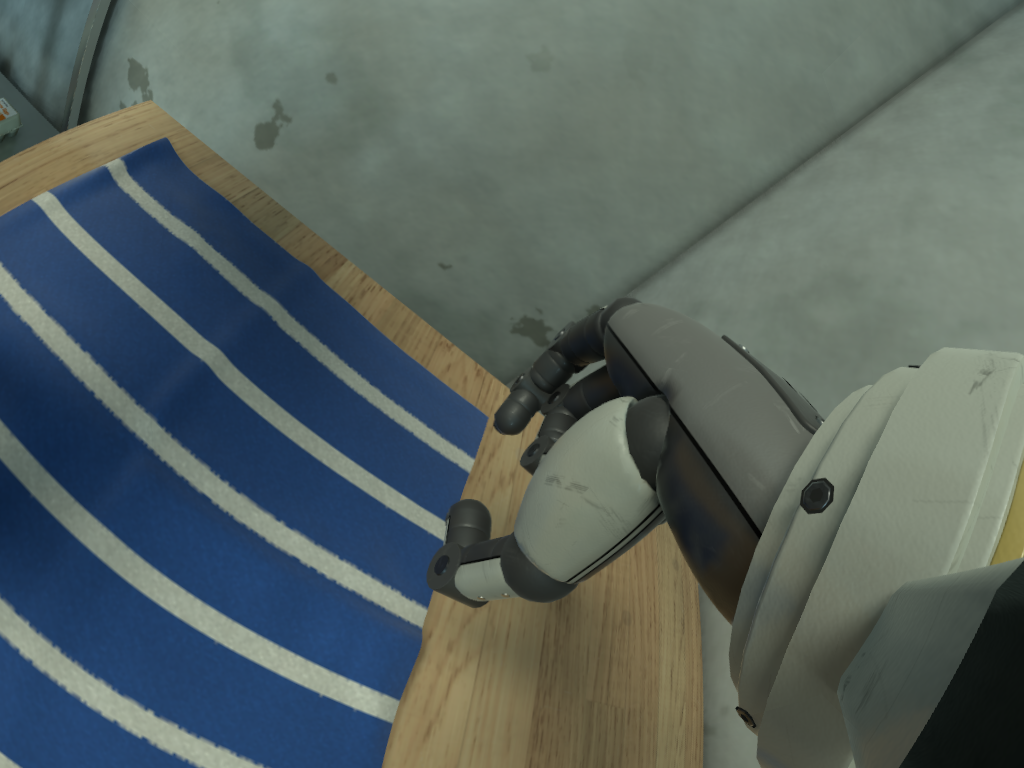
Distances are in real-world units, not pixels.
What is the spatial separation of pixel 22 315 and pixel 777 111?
0.949 metres

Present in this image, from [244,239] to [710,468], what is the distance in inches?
10.60

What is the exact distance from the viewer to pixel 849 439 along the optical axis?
0.040 m

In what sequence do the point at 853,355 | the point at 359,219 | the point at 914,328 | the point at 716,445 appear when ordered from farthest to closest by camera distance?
the point at 359,219, the point at 853,355, the point at 914,328, the point at 716,445

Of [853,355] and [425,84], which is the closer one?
[853,355]

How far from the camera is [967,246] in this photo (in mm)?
309

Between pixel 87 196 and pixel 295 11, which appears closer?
pixel 87 196

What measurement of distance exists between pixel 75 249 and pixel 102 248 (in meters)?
0.015

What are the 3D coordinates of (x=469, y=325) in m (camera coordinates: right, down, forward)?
(-0.095, -0.130, 1.013)

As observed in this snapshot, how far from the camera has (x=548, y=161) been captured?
29.72 inches

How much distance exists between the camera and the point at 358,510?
0.203m

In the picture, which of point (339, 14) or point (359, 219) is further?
point (359, 219)

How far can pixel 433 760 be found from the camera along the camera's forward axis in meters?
0.154

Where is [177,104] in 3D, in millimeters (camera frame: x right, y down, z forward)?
(-765, -639, 714)

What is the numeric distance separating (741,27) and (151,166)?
2.706 feet

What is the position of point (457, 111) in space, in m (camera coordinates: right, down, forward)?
(-0.097, -0.484, 0.714)

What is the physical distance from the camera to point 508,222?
84.4 cm

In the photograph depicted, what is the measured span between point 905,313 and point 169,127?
673 mm

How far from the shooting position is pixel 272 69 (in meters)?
0.672

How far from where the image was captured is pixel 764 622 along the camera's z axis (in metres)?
0.039

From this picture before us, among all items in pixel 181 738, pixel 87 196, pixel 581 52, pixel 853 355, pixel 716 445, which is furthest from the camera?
pixel 581 52

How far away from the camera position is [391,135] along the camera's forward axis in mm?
755

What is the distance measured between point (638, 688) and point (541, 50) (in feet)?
2.788
